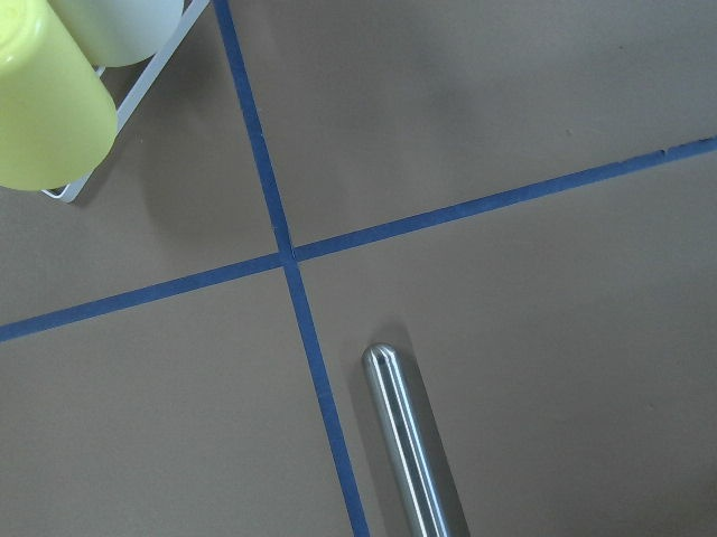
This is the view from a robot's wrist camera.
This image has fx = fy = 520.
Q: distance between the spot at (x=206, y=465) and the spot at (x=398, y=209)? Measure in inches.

8.1 in

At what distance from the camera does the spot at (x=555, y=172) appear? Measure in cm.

35.2 cm

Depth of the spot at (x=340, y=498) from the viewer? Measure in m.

0.334 m

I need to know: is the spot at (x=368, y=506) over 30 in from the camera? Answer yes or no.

no

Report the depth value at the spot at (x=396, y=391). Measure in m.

0.331 m

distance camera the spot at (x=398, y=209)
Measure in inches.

13.7 in

